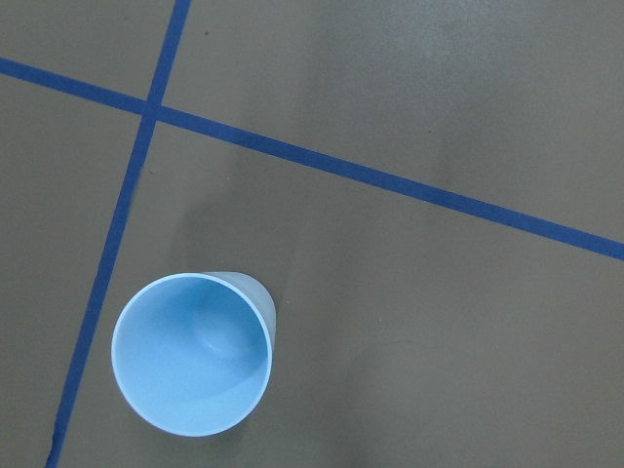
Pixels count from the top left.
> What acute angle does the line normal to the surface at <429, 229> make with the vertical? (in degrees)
approximately 0°
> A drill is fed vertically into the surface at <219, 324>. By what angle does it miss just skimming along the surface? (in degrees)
approximately 89°
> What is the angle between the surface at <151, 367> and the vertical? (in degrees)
approximately 9°
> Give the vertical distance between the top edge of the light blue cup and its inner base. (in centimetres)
approximately 7.8 cm
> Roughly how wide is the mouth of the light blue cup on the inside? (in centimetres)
approximately 7.2 cm
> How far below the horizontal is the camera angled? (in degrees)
approximately 86°
